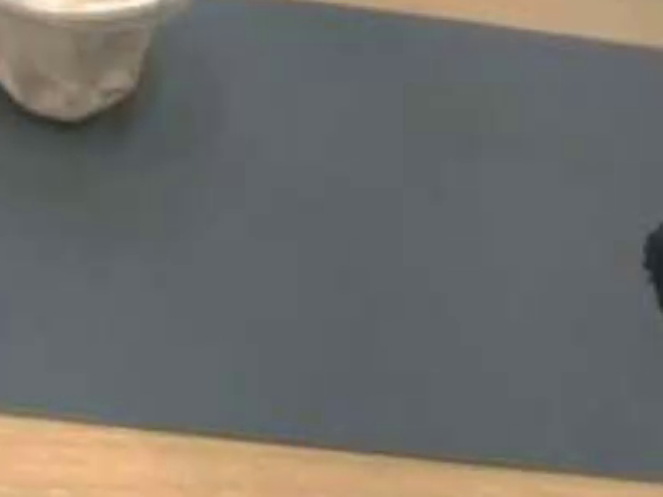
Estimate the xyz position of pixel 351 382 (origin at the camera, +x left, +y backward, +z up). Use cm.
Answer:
(-0.6, -29.9, -3.7)

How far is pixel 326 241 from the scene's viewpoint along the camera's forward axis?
0.37 metres

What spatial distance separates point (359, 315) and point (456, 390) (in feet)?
0.15

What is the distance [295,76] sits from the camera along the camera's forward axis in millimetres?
499

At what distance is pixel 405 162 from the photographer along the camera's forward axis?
0.44 metres

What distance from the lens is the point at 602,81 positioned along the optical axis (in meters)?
0.57

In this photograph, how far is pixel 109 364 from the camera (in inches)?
11.15

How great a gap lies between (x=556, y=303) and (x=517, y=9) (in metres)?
0.36

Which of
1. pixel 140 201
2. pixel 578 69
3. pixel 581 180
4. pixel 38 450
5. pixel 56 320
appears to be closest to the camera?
pixel 38 450

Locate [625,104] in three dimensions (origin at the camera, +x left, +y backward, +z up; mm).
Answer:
(-192, -548, 72)

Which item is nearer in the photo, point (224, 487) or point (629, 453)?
point (224, 487)

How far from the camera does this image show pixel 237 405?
0.28 metres

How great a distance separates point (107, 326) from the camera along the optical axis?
0.978ft

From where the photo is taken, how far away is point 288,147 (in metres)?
0.43

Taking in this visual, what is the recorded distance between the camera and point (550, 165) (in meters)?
0.46

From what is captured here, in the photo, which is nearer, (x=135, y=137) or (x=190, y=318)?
(x=190, y=318)

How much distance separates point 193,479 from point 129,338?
62 mm

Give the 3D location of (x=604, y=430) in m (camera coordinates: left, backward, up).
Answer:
(-0.097, -0.302, -0.049)

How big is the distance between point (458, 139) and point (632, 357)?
0.16m

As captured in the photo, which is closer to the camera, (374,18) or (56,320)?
(56,320)

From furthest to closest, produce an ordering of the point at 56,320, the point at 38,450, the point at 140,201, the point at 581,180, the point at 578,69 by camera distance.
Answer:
the point at 578,69 > the point at 581,180 > the point at 140,201 > the point at 56,320 > the point at 38,450

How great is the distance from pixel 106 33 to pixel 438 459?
0.20 m

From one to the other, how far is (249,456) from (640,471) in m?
0.14
